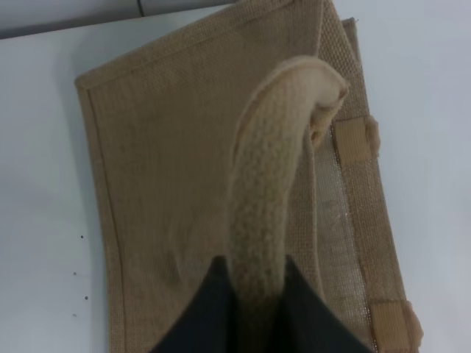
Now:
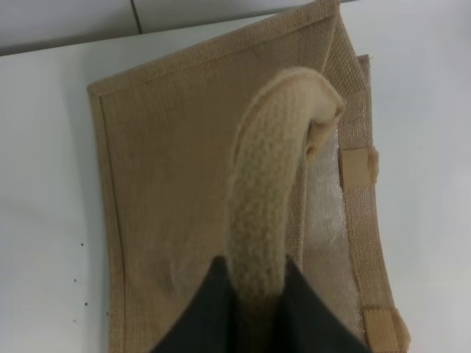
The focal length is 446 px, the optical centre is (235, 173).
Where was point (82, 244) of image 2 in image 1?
[81, 236]
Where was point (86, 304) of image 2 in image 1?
[86, 297]
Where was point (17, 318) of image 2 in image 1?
[16, 311]
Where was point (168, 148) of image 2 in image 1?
[170, 138]
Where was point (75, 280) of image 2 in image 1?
[74, 273]
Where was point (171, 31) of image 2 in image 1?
[173, 14]
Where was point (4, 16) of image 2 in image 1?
out of view
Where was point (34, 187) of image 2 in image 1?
[32, 178]
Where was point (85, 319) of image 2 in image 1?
[86, 313]
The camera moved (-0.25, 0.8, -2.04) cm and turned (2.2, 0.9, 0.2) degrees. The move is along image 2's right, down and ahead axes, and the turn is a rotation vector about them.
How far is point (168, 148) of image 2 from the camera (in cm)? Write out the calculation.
In image 1: (170, 138)
Lens distortion: small
With the camera's turn undone = (170, 138) rotated by (-2.2, -0.9, -0.2) degrees = (163, 155)
Disparity in y = 155 - 148 = 7 px, too small to triangulate
Depth by eye ≈ 45.4 cm
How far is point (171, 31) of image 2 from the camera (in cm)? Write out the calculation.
In image 1: (173, 14)
Lens distortion: small
With the camera's turn undone = (173, 14) rotated by (-2.2, -0.9, -0.2) degrees = (166, 33)
Disparity in x = 166 - 171 = -5 px, too small to triangulate
Depth by eye ≈ 54.0 cm
